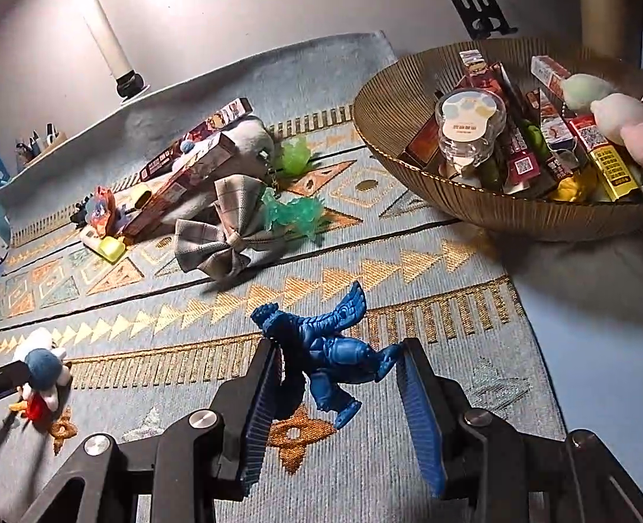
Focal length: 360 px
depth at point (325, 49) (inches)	15.2
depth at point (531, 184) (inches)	7.3
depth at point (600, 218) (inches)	5.1
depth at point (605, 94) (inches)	6.7
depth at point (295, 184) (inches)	13.0
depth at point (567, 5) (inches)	12.7
